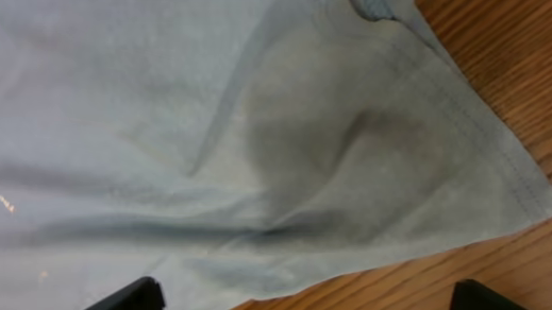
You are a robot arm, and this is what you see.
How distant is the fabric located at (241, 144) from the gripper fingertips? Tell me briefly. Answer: I estimate 10.4 centimeters.
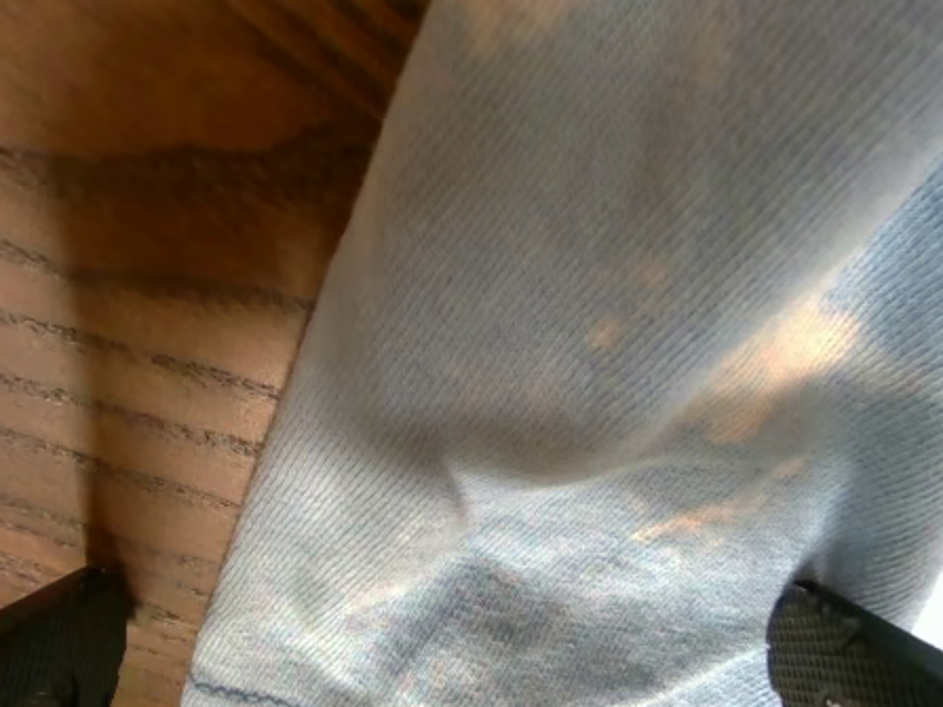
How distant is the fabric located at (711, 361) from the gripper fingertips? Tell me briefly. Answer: I estimate 4.9 centimeters.
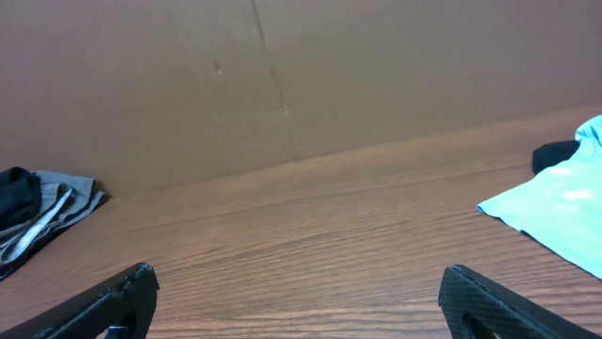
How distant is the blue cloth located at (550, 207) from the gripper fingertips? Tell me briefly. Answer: I estimate 37.0 centimeters.
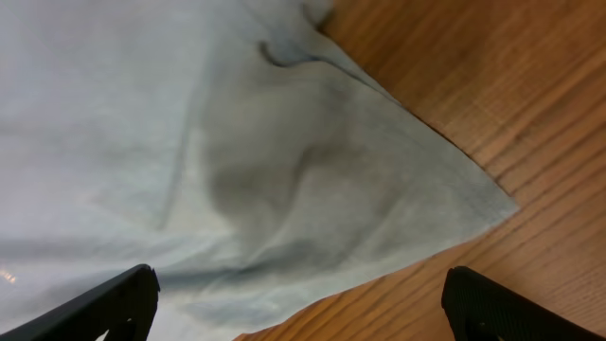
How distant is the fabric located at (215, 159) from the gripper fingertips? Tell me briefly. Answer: I estimate 8.9 centimeters.
